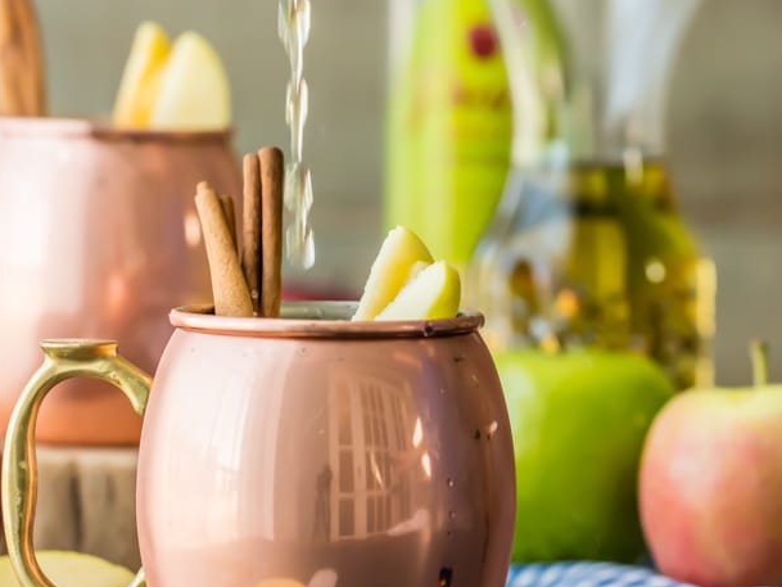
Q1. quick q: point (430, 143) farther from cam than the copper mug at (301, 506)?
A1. Yes

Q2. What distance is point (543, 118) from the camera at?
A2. 118.9 centimeters

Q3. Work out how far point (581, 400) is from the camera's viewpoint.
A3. 93.5 centimeters

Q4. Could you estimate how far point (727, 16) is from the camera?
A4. 167.3 centimeters

